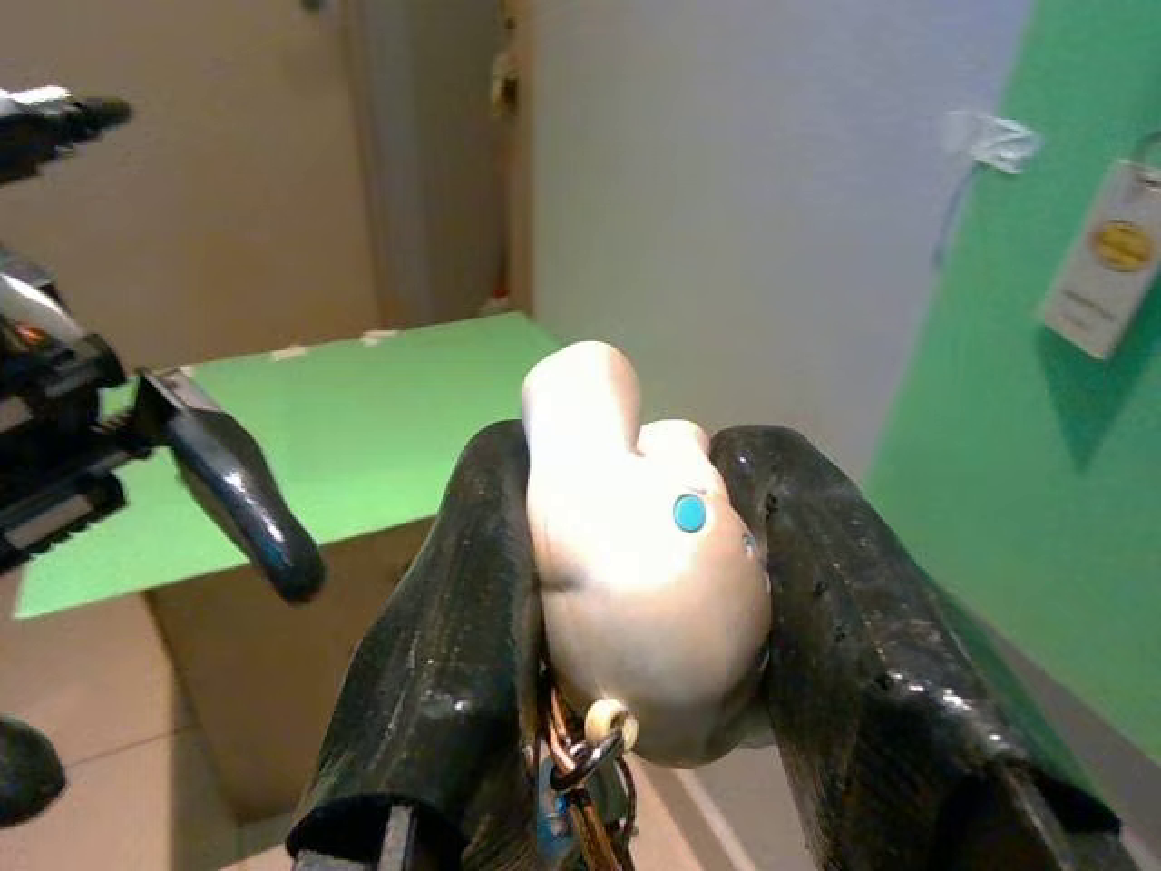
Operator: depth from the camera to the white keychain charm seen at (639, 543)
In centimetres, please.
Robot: 7.0 cm
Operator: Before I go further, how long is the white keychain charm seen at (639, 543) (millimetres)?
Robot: 50 mm
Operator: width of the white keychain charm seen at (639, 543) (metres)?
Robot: 0.024 m
